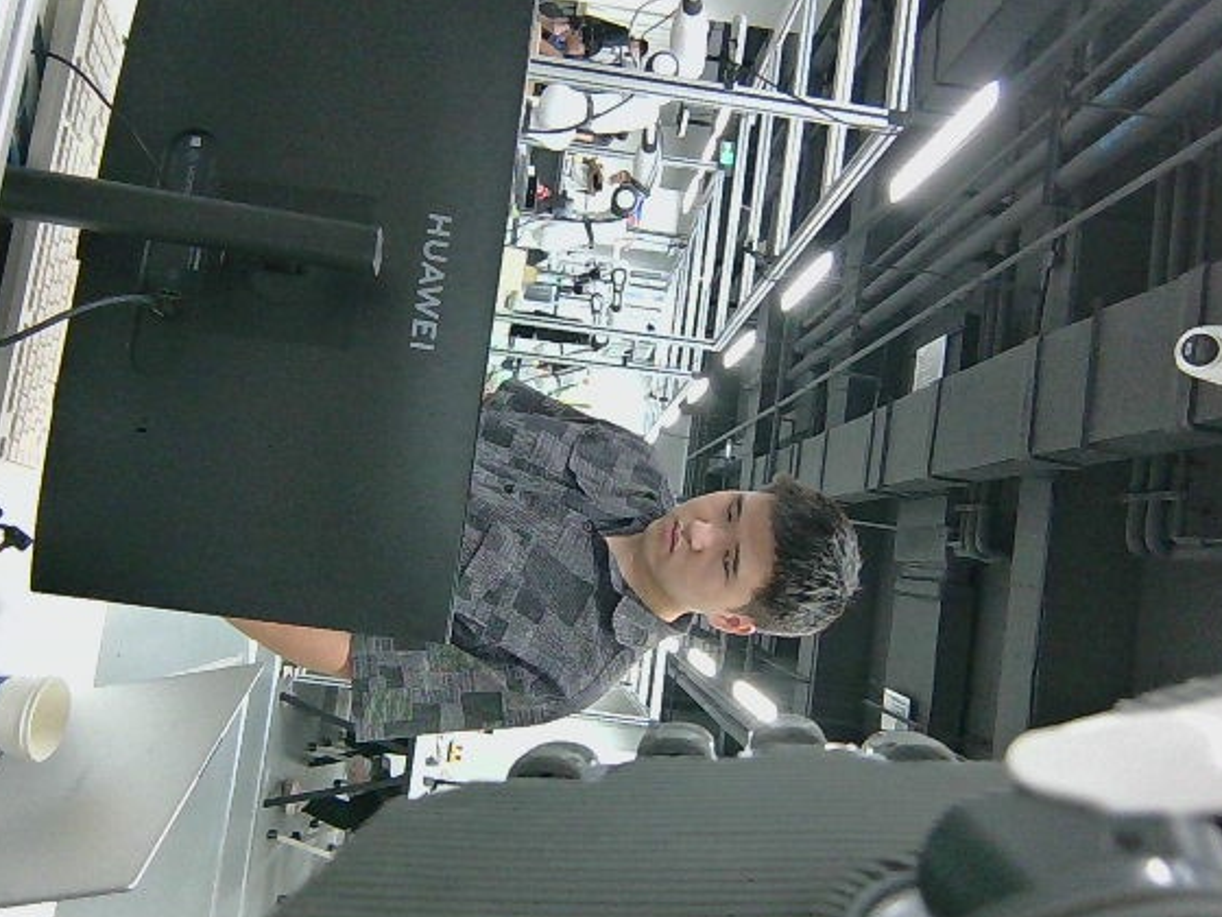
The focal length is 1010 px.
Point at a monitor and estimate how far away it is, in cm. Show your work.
Position in the image: (265, 437)
Opposite edges: (80, 256), (491, 313)
Apparent size = √((491 - 80)² + (313 - 256)²) = 415 px
Physical size ≈ 32.2 cm
Depth = focal length × physical size / apparent size = 1010 × 32.2 / 415 = 78.4 cm
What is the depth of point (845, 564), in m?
1.098
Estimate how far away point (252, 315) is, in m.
0.774
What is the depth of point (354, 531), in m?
0.764
